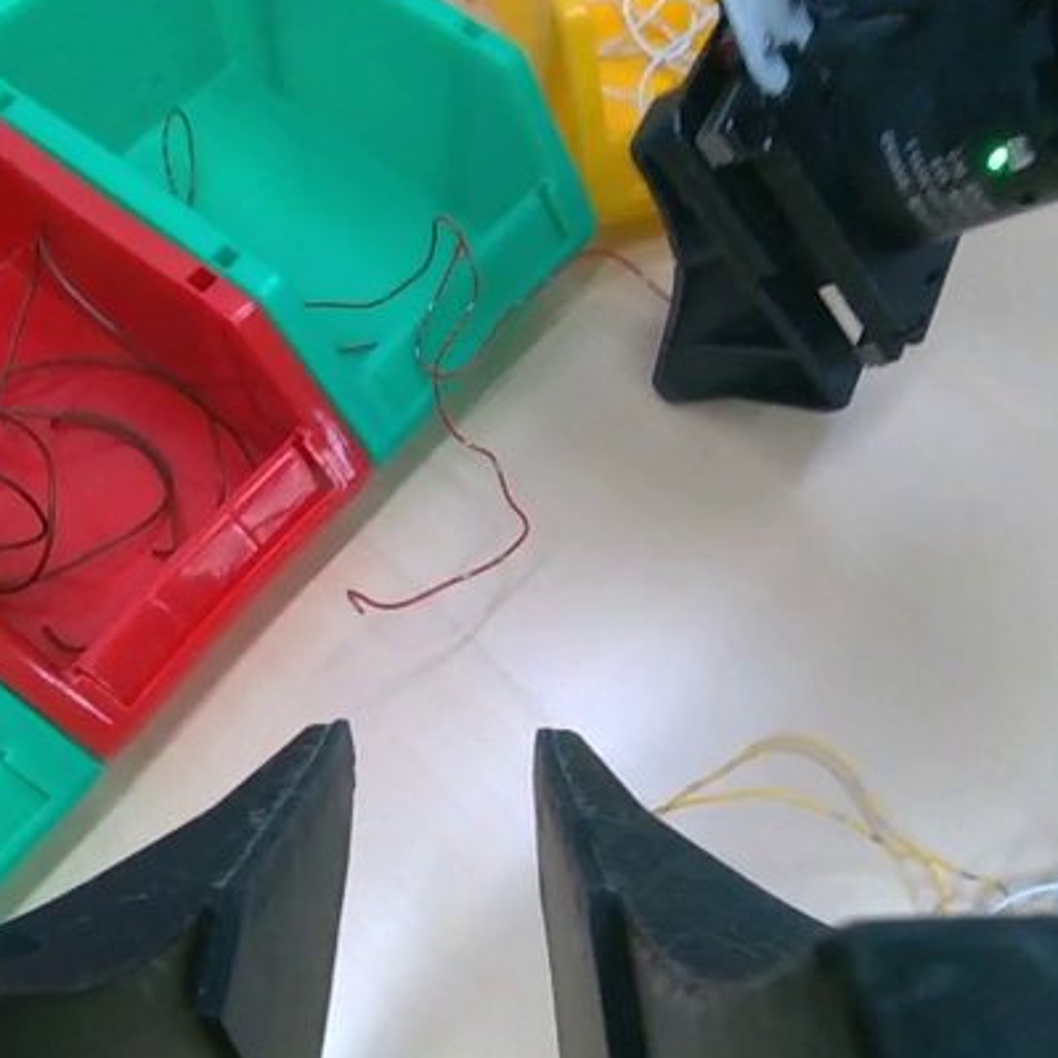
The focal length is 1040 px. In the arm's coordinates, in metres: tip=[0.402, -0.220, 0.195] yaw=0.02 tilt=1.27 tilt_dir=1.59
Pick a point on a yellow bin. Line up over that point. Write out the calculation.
Yellow bin: pixel (589, 41)
Spot straight below the gripper: (456, 903)
Offset right in the image ≈ 0.043 m
Offset up in the image ≈ 0.265 m
Image right, in the arm's axes = (cos(yaw), sin(yaw)) = (cos(0.02), sin(0.02)) = (1.000, 0.020)
Image up, in the arm's axes = (-sin(yaw), cos(yaw)) = (-0.020, 1.000)
Move = offset right · image right + offset up · image up = 0.043 · (1.000, 0.020) + 0.265 · (-0.020, 1.000) = (0.038, 0.266) m
Target = tip + move = (0.402, -0.220) + (0.038, 0.266) = (0.440, 0.046) m
Distance to move = √(0.038² + 0.266²) = 0.269 m
Lined up already (within 0.02 m)? 0.269 ≥ 0.02, so no
